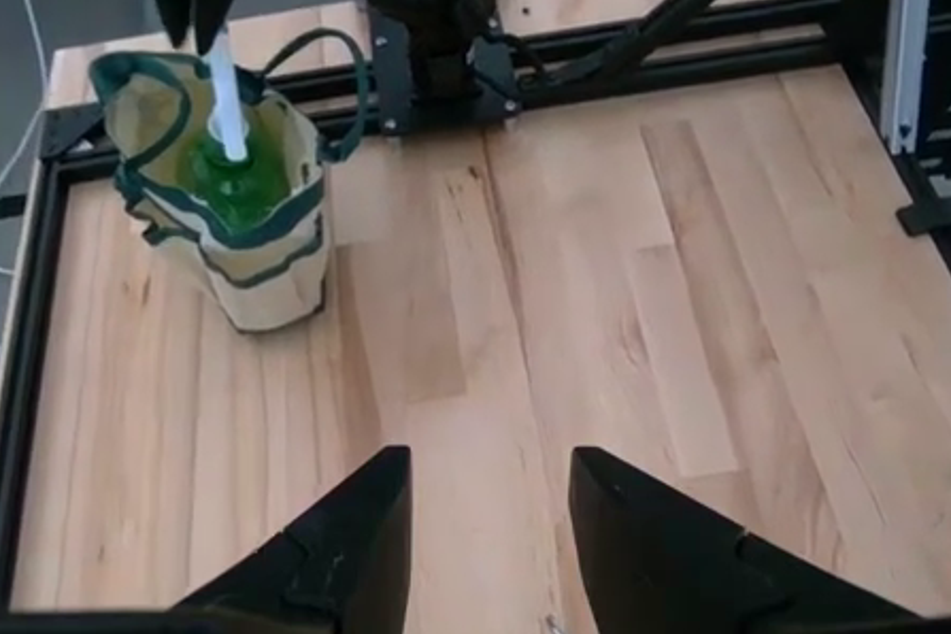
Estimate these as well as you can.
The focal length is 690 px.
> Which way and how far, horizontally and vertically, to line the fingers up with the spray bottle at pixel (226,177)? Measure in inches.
6.0 in to the left and 0.6 in up.
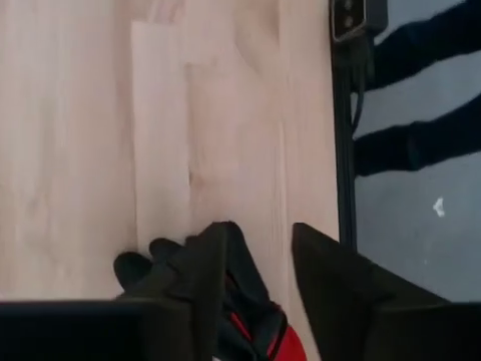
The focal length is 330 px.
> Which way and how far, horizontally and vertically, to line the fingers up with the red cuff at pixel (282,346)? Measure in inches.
1.1 in to the right and 5.8 in down.
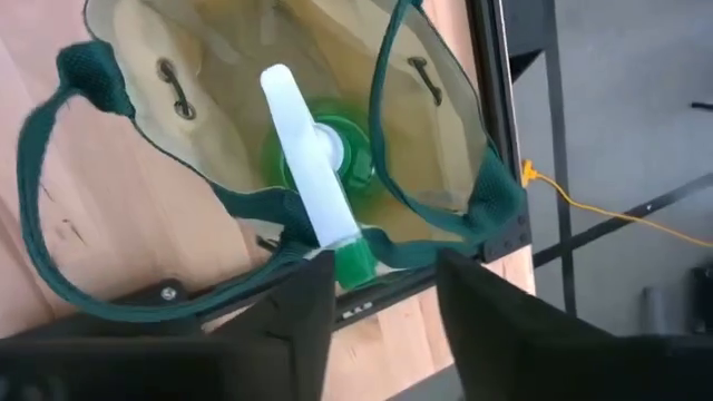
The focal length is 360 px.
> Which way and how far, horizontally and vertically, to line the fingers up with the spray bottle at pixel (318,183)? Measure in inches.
0.9 in to the left and 0.6 in up.
